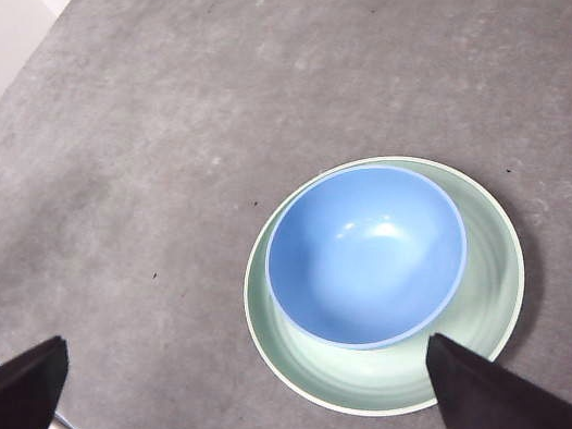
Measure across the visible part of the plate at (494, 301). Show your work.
Physical size ≈ 19.8 cm
Opposite edges: (270, 367), (496, 201)
Size in the image = √((496 - 270)² + (367 - 201)²) = 280 px
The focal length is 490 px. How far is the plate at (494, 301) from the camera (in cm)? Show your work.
Depth = focal length × physical size / size in the image = 490 × 19.8 / 280 = 34.6 cm
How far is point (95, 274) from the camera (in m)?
0.511
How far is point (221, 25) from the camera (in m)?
0.609
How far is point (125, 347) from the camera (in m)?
0.453
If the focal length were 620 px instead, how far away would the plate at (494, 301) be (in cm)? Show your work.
Depth = focal length × physical size / size in the image = 620 × 19.8 / 280 = 43.8 cm
